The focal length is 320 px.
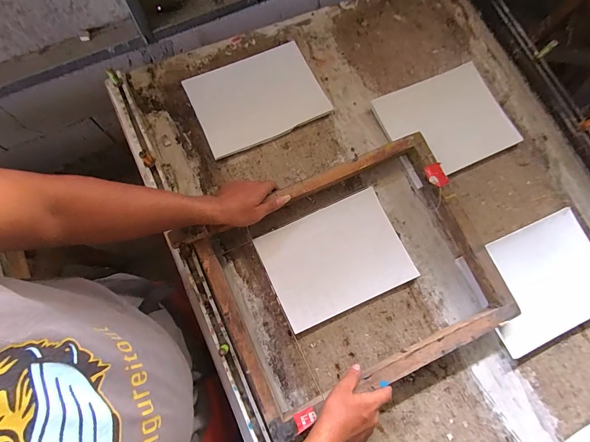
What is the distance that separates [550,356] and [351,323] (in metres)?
0.39

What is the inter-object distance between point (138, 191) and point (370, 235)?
42.9 cm

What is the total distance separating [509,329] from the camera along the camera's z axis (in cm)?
62.8

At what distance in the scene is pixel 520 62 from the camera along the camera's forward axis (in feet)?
2.47

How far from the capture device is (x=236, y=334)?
1.815 feet

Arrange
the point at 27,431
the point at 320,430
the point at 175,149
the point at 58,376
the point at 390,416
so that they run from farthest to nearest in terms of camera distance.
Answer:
the point at 175,149, the point at 390,416, the point at 320,430, the point at 58,376, the point at 27,431

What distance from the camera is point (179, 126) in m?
0.68

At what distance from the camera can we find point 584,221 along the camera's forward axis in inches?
27.23

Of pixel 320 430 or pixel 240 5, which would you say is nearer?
pixel 320 430

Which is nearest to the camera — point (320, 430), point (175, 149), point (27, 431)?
point (27, 431)

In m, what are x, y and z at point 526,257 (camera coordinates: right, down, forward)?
(0.464, 0.074, 0.661)

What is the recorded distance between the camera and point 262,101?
678 mm

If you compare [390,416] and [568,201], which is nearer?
[390,416]

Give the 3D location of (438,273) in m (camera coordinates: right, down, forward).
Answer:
(0.288, 0.106, 0.655)

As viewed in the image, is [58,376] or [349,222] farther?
[349,222]

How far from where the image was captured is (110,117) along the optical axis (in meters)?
1.14

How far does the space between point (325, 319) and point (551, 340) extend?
43.3cm

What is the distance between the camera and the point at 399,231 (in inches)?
26.31

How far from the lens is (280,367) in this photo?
1.933 feet

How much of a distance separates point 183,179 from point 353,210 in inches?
13.82

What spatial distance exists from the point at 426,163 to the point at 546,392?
484 millimetres

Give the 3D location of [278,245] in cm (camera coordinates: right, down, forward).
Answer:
(-3.4, 4.8, 63.7)

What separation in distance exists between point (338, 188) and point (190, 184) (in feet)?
0.99
